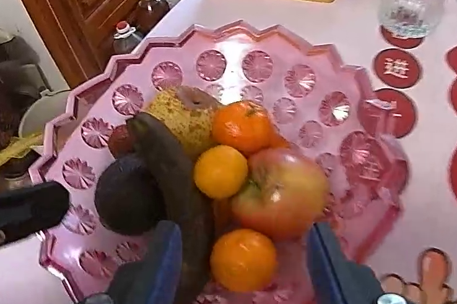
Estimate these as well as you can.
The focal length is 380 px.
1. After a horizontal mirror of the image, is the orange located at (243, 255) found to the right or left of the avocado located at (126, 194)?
Left
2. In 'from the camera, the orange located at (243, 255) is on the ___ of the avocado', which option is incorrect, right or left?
Left
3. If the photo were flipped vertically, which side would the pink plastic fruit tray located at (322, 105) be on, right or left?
Right
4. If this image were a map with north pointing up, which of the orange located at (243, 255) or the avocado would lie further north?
The avocado
